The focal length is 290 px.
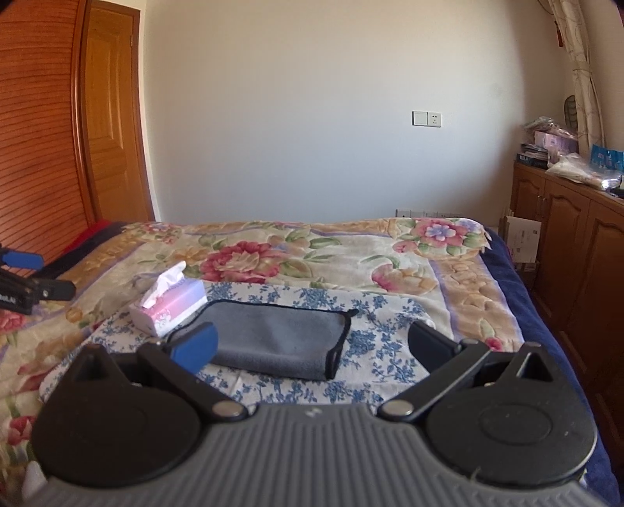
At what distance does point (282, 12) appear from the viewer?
1255 mm

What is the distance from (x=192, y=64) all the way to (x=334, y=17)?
0.951 meters

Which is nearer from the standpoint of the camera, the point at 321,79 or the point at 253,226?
the point at 253,226

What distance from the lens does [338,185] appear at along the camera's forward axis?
1.661 m

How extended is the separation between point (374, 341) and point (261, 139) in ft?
4.921

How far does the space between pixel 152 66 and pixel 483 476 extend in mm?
2338

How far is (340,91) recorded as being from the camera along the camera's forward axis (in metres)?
1.430

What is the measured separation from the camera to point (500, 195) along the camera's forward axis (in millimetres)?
1467

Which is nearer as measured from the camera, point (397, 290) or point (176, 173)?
point (397, 290)

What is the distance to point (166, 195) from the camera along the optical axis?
75.05 inches

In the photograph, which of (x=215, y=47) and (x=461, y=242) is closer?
(x=461, y=242)

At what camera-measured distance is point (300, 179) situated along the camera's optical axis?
1689 mm

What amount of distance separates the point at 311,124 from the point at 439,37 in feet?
3.116

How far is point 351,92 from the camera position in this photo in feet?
4.667

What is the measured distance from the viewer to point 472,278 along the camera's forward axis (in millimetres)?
645

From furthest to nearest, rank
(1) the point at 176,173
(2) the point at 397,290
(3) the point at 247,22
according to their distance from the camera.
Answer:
(1) the point at 176,173, (3) the point at 247,22, (2) the point at 397,290

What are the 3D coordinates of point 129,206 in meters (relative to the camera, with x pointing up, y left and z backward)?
(0.342, 1.268, -1.676)

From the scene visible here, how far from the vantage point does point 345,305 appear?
565 millimetres

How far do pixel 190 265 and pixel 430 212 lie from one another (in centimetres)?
136.3

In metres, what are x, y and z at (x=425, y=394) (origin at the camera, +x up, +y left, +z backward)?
(-0.034, -0.027, -0.061)

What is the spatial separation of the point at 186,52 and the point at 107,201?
1.107m

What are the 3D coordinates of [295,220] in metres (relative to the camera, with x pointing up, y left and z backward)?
(0.223, 0.116, -1.802)

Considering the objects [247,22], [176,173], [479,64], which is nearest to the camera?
[479,64]
